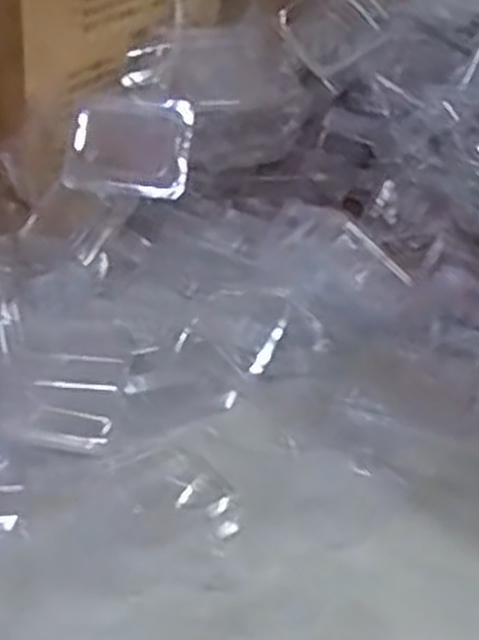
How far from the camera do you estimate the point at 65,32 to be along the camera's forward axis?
666 mm

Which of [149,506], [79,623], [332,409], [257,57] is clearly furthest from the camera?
[257,57]

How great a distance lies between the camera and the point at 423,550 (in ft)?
1.773

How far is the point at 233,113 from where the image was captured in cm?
72.5

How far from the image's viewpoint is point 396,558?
0.534m

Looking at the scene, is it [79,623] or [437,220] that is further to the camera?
[437,220]

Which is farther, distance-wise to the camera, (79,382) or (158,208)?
(158,208)

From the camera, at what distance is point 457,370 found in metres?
0.662

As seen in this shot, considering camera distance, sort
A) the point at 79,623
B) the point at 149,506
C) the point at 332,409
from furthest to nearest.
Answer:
the point at 332,409, the point at 149,506, the point at 79,623

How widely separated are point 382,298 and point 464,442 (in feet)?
0.459

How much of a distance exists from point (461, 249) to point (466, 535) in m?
0.268

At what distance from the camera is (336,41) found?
0.770 metres

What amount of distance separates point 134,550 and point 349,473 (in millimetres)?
152

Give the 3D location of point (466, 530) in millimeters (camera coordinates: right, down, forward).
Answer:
(136, 126, 556)

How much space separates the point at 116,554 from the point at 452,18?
53.8 centimetres

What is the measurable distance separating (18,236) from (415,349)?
0.308 meters

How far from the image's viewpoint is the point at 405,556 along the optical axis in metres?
0.535

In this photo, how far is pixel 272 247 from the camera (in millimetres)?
743

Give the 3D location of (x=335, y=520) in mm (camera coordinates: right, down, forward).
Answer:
(57, 120, 551)

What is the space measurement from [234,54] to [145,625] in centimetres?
45.0

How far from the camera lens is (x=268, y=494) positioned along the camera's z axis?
22.07 inches

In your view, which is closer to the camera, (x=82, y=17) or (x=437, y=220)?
(x=82, y=17)

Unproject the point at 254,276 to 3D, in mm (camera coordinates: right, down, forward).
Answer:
(11, -35, 711)
